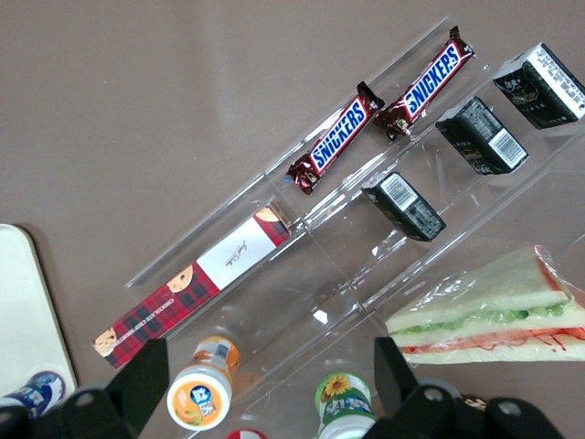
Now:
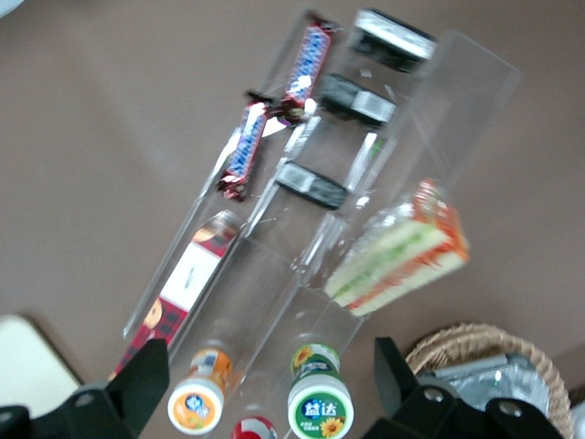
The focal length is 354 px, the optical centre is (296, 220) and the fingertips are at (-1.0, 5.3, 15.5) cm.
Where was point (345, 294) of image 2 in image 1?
[410, 335]
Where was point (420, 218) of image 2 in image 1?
[561, 290]
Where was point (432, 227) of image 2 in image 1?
[577, 307]
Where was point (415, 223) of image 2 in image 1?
[557, 294]
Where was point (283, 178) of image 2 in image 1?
[384, 188]
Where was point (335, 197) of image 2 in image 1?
[430, 227]
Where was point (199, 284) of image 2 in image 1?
[242, 266]
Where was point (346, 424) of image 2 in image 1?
out of view
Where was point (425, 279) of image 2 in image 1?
[533, 357]
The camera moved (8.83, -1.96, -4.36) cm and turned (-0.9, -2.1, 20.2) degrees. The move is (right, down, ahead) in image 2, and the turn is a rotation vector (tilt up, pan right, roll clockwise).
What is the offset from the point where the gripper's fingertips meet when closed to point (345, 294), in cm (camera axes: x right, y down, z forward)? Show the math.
In image 1: (410, 335)
Lens distortion: small
Corrected for the turn = (410, 335) rotated by (0.9, 2.1, -20.2) degrees = (456, 282)
Shift in x = 456 - 345 = 111 px
Pixels from centre = 456 - 296 = 160 px
Depth = (focal length * move right - pixels from centre * move ahead) / shift = (354 * 8.83 - 160 * (-4.36)) / 111 = (3125.82 - (-697.6)) / 111 = 3823.42 / 111 = 34.4 cm
Right of the camera = (x - centre x) * depth / focal length = (345 - 296) * 34.4 / 354 = 4.8 cm
Down from the camera = (y - centre y) * depth / focal length = (294 - 220) * 34.4 / 354 = 7.2 cm
Offset = (right, down, depth) - fingertips = (4.8, 7.2, 34.4) - (-1.0, 5.3, 15.5) = (5.8, 1.9, 18.9) cm
Between the fingers? no
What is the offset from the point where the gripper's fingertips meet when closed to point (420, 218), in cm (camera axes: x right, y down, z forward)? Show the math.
In image 1: (561, 290)
Lens distortion: small
Corrected for the turn = (561, 290) rotated by (0.9, 2.1, -20.2) degrees = (589, 186)
Shift in x = 589 - 420 = 169 px
Pixels from centre = 589 - 296 = 293 px
Depth = (focal length * move right - pixels from centre * move ahead) / shift = (354 * 8.83 - 293 * (-4.36)) / 169 = (3125.82 - (-1277.48)) / 169 = 4403.3 / 169 = 26.1 cm
Right of the camera = (x - centre x) * depth / focal length = (420 - 296) * 26.1 / 354 = 9.1 cm
Down from the camera = (y - centre y) * depth / focal length = (218 - 220) * 26.1 / 354 = -0.1 cm
Offset = (right, down, depth) - fingertips = (9.1, -0.1, 26.1) - (-1.0, 5.3, 15.5) = (10.1, -5.4, 10.6) cm
Between the fingers? no
